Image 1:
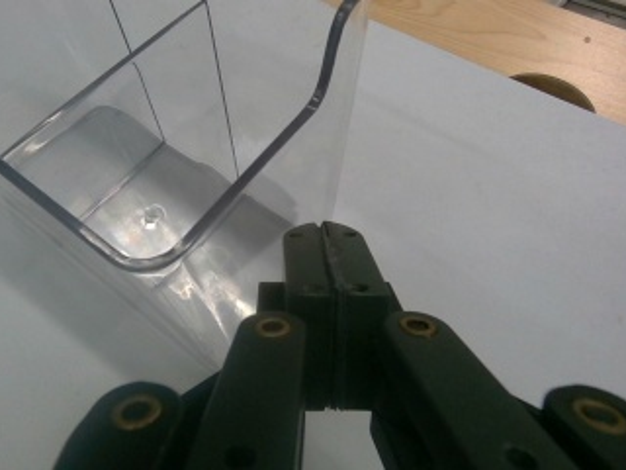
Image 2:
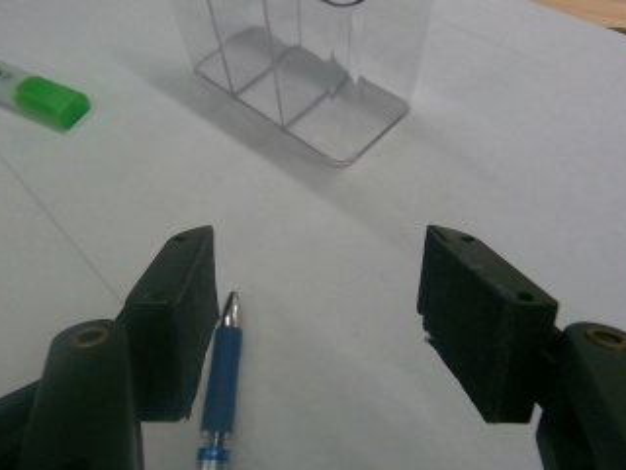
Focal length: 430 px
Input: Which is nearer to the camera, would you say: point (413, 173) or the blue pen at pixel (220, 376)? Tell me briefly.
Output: Looks like the blue pen at pixel (220, 376).
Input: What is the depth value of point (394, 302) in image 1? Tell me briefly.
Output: It's 8.4 cm away.
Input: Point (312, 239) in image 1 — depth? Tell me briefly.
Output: Approximately 10.6 cm.
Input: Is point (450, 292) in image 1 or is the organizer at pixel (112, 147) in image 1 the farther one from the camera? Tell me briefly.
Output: I'd go with the organizer at pixel (112, 147) in image 1.
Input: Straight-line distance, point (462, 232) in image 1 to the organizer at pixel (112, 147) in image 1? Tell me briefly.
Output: That's roughly 14.7 cm.
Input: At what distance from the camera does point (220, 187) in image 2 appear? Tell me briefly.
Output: Around 21.4 cm.
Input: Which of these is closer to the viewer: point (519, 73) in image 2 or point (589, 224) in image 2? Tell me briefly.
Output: That's point (589, 224) in image 2.
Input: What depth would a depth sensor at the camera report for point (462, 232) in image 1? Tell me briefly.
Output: It's about 16.3 cm away.
